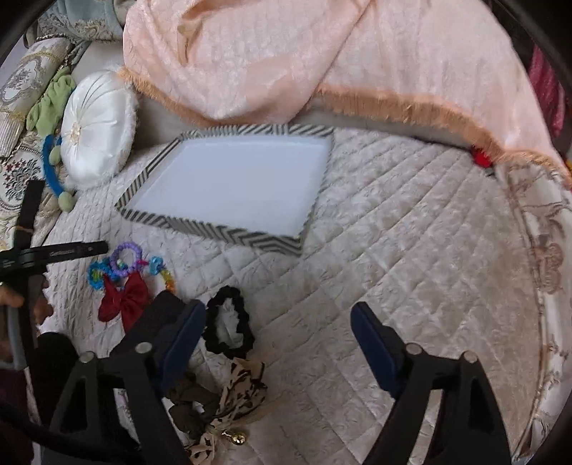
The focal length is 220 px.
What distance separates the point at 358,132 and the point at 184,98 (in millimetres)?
380

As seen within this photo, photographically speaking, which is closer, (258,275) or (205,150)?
(258,275)

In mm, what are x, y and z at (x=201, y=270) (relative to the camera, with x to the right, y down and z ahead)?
(-88, 30, 246)

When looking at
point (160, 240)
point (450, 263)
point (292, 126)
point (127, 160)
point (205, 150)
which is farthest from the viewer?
point (127, 160)

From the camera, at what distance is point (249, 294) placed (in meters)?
0.218

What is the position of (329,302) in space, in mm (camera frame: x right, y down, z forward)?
(51, 55, 200)

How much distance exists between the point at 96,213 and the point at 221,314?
430 millimetres

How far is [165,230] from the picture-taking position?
295 mm

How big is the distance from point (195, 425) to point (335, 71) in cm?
50.5

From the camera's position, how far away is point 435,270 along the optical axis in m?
0.192

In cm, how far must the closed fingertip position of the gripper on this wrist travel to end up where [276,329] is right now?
7.6

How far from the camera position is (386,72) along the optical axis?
250 millimetres

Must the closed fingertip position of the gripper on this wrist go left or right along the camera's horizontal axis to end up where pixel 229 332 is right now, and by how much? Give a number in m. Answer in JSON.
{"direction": "left", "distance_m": 0.046}

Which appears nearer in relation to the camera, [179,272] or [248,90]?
[179,272]

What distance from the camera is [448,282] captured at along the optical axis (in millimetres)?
180

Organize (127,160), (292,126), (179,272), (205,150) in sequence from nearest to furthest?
(179,272), (292,126), (205,150), (127,160)

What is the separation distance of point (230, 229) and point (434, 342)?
239mm

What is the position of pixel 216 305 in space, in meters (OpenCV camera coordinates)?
(-0.060, 0.061, 0.208)

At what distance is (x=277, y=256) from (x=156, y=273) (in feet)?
0.519

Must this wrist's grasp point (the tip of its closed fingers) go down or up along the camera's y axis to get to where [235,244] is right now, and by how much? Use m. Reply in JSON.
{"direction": "up", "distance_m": 0.037}

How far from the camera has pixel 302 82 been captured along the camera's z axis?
0.301 meters

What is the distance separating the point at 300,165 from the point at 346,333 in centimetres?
24.5

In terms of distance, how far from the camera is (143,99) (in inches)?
16.17

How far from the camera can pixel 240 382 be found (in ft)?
0.424

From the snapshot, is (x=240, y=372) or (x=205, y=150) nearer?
(x=240, y=372)

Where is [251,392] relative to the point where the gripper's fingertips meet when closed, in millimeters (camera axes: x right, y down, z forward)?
(-20, 73, 6)

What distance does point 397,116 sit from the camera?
12.00 inches
